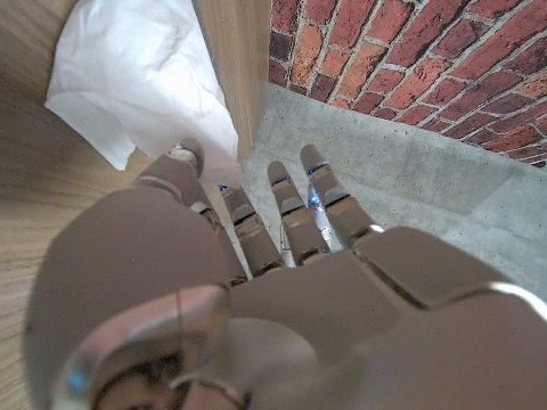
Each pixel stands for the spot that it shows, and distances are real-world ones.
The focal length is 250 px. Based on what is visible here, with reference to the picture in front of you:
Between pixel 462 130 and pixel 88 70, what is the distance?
0.933 metres

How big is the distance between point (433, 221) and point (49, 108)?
97.8 centimetres

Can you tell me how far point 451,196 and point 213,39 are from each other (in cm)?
86.2

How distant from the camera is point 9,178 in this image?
4.44 inches

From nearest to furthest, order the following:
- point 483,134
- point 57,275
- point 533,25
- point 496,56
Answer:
point 57,275, point 533,25, point 496,56, point 483,134

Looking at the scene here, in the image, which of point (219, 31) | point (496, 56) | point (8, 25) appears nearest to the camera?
point (8, 25)

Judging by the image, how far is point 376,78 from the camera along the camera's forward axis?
68.8 centimetres

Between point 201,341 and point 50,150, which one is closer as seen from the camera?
point 201,341

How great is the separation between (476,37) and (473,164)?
1.513ft

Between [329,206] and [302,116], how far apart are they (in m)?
0.832

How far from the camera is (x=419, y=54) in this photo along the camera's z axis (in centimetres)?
58.9

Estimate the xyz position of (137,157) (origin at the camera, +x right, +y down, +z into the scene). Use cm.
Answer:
(-12.2, -3.8, 21.4)

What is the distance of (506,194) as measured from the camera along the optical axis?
0.875m

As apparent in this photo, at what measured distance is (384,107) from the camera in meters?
0.787

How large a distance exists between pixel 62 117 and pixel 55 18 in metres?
0.044

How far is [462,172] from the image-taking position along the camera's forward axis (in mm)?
876

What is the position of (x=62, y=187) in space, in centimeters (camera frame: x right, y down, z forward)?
(-13.3, -1.0, 14.5)

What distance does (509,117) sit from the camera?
707 millimetres

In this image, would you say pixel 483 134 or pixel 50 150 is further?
pixel 483 134

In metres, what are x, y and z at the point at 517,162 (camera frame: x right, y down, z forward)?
(0.745, -0.119, 0.881)

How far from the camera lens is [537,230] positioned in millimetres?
873

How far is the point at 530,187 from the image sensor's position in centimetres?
87.7

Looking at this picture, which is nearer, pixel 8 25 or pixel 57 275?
pixel 57 275
